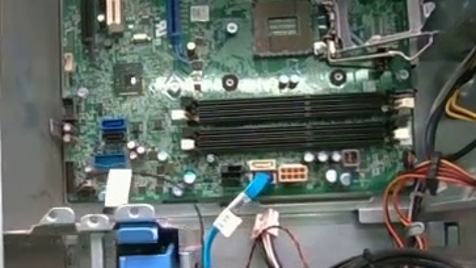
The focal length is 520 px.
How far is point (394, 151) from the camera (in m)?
0.35
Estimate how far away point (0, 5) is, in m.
0.29
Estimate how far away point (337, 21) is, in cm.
35.2
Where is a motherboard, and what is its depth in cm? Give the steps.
Pixel: (241, 25)
Opposite edges: (62, 45), (421, 45)
Size in the image = 421 - 62 = 359 px
Real size: about 24.7 cm
Distance = focal length * real size / size in the image = 520 * 24.7 / 359 = 35.8 cm
